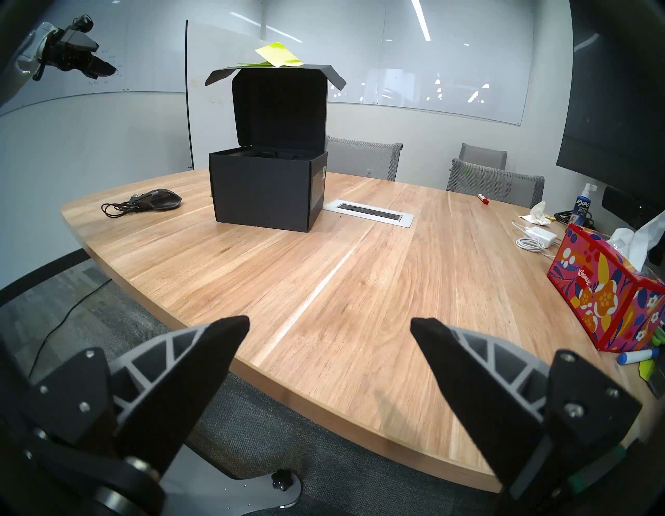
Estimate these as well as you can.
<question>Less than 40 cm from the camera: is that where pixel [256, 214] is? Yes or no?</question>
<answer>No.</answer>
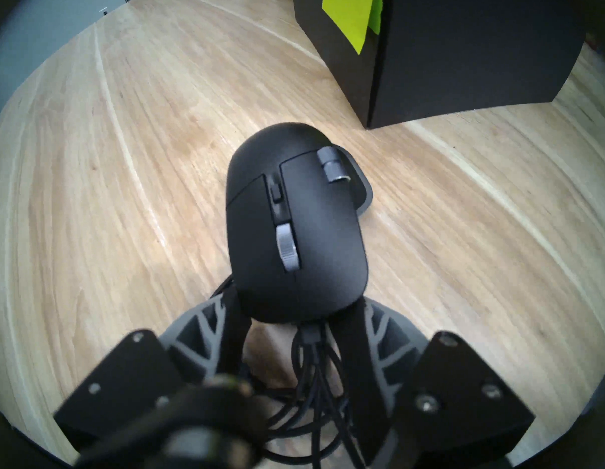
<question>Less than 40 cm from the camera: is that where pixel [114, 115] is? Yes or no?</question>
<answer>Yes.</answer>
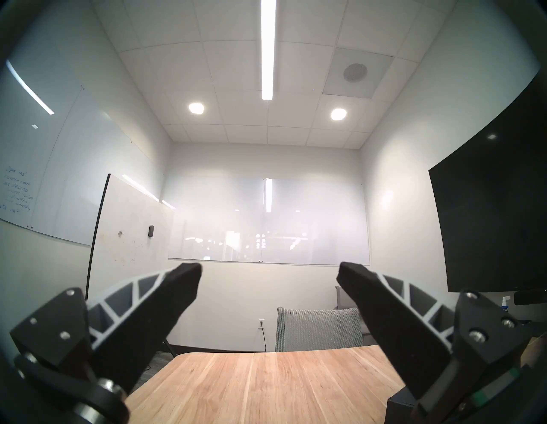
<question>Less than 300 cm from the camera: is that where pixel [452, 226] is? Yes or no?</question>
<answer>Yes.</answer>
